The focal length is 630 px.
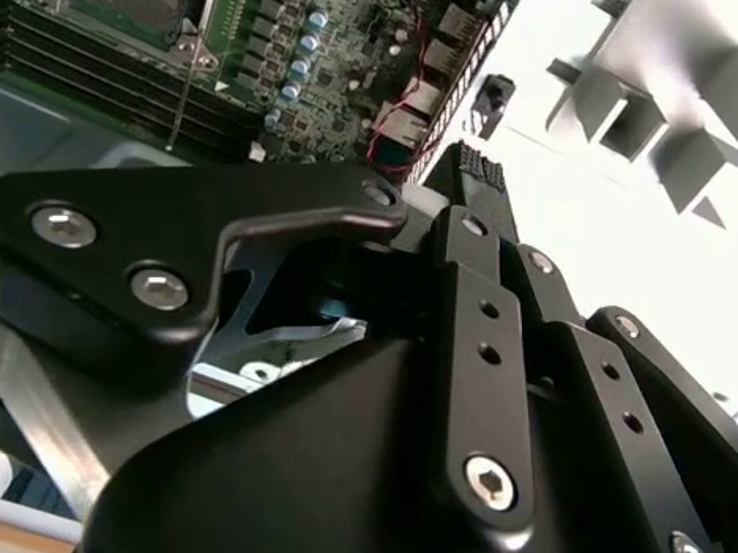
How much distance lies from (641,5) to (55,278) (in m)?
0.326

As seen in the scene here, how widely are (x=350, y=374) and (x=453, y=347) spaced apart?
1.4cm

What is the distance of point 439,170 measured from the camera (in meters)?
0.170

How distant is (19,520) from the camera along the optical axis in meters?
1.152

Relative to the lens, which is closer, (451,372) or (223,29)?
(451,372)

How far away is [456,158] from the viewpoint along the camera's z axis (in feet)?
0.545

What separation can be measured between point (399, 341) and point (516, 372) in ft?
0.059

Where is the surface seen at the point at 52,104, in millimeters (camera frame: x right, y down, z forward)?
(-178, -97, 369)

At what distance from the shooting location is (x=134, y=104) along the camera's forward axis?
0.361 metres

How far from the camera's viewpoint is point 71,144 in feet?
1.154

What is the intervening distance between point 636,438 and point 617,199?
325 millimetres

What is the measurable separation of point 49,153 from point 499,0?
0.239m

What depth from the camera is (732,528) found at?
3.64 inches

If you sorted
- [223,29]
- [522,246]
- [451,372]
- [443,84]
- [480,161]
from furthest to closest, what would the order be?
[223,29]
[443,84]
[480,161]
[522,246]
[451,372]

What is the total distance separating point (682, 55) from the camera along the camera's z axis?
32.2 centimetres

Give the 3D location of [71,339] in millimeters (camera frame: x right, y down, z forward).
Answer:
(-34, 7, 74)

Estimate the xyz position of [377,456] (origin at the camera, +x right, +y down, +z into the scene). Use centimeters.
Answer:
(0.1, 2.1, 7.4)

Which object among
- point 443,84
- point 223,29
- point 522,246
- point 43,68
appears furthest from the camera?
point 43,68

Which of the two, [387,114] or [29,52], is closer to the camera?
[387,114]

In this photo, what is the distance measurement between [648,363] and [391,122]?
0.752 ft

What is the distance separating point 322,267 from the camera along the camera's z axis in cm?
11.4

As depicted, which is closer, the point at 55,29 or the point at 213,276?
the point at 213,276

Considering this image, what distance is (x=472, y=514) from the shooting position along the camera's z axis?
0.062 meters
